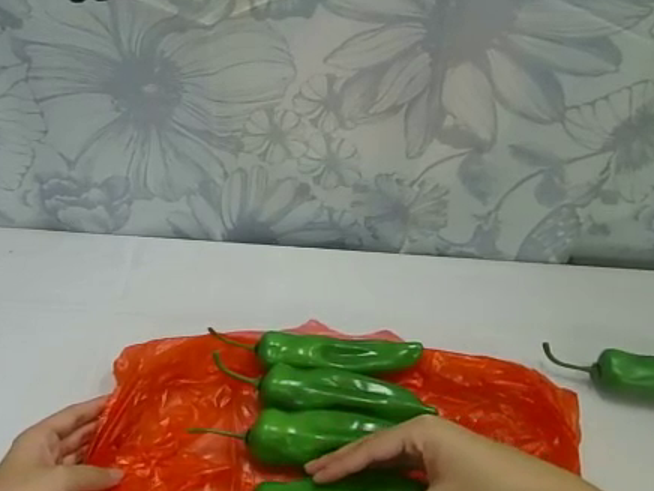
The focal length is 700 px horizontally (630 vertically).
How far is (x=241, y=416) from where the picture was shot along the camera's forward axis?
20.21 inches

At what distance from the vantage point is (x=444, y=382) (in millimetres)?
549

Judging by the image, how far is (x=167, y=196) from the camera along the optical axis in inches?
25.76

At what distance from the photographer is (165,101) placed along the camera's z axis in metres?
0.579

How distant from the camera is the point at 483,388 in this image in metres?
0.540

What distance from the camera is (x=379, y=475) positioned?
456 millimetres

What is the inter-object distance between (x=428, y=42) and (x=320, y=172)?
175mm

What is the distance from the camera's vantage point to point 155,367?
0.511m

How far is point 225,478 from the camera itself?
47.4cm

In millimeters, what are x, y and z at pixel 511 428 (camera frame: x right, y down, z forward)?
(125, 140, 518)

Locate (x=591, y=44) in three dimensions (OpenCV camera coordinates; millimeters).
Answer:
(188, -162, 529)

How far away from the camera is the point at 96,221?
0.669 meters

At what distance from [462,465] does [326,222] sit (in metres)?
0.335

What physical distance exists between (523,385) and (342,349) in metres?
0.131

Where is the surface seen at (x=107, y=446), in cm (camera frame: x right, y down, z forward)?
(-14.9, 15.1, 46.9)
